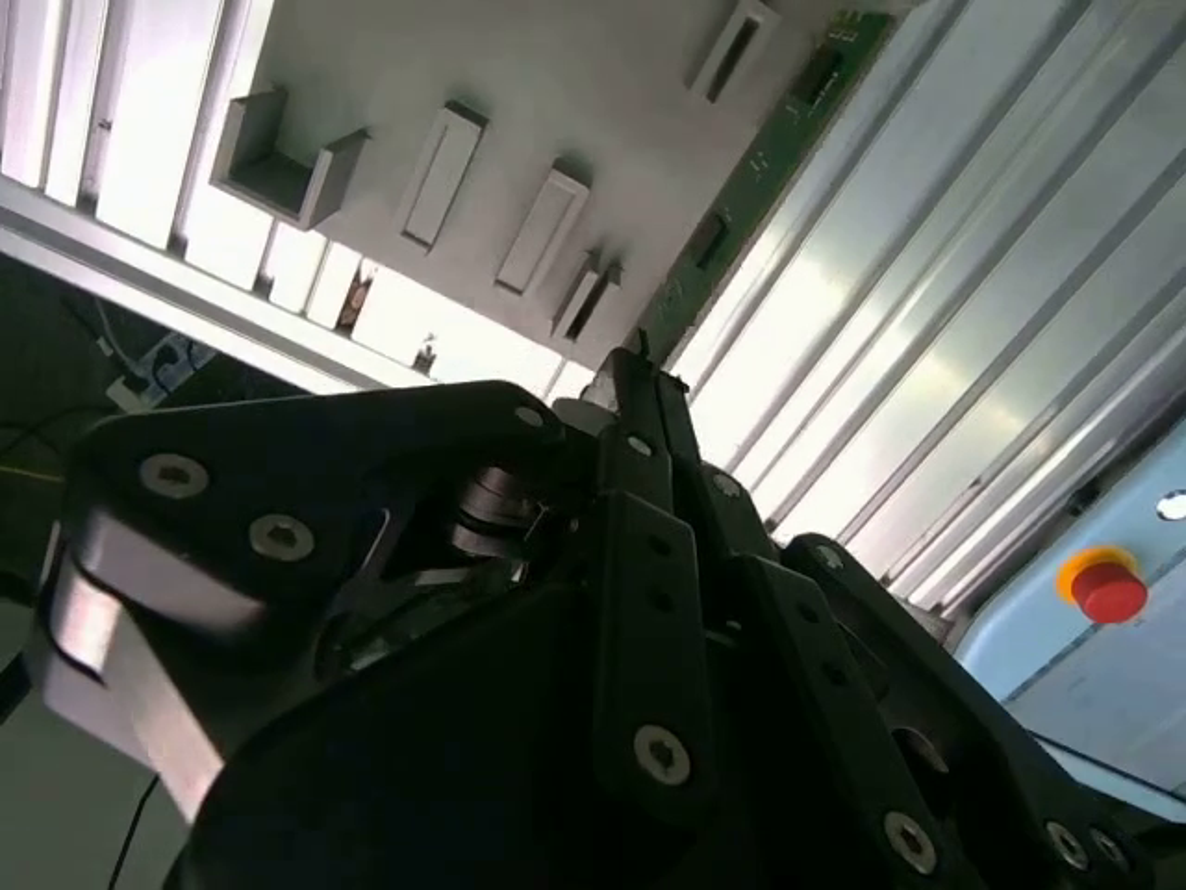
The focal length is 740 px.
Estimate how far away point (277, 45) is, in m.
0.278
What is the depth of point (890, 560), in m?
0.403
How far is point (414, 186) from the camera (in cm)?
29.2
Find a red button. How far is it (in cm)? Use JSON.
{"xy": [1109, 594], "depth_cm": 34.4}
